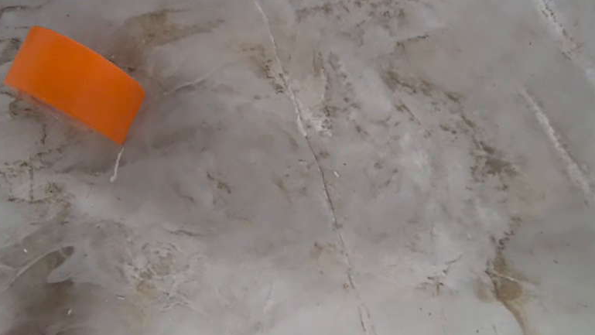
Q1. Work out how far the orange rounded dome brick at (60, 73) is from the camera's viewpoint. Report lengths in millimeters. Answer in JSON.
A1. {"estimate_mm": 255}

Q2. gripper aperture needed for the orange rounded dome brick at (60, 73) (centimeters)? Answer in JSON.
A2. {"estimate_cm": 3}

